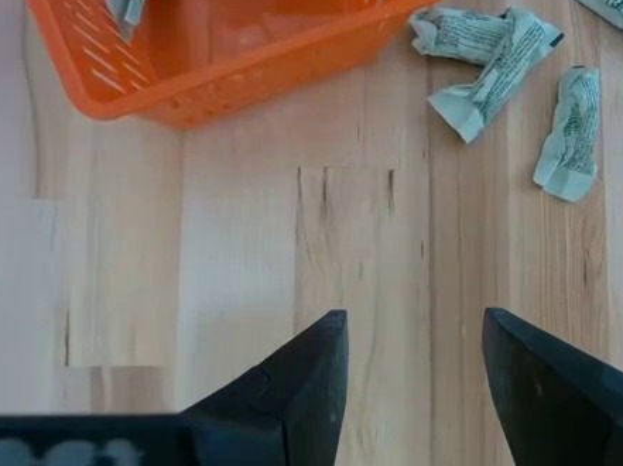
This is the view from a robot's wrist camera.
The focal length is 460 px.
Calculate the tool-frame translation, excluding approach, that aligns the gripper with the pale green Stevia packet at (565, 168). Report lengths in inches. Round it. 3 inches right, then 1 inch up
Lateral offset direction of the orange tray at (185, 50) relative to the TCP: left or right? left
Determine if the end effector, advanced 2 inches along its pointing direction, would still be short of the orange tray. yes
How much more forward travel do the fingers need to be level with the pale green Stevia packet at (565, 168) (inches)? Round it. approx. 4 inches
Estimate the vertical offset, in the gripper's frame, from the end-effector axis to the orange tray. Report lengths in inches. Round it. 3 inches up
